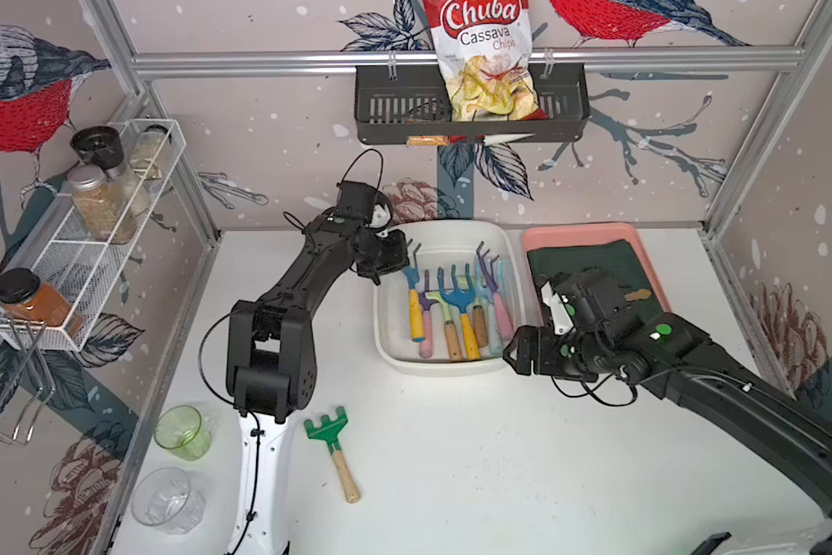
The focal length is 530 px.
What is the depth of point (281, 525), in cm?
67.4
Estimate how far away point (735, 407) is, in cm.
49.4
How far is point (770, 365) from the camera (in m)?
1.06
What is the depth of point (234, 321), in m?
0.61
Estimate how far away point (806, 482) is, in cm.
45.7
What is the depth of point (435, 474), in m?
0.87
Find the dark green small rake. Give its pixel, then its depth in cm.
(329, 429), 92.1 cm
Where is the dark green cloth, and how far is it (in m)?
(595, 266), 1.150 m
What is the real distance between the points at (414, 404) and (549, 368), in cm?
34.2
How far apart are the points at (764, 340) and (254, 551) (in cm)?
102.5
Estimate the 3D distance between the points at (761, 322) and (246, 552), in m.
1.05
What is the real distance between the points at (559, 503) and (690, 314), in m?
0.49
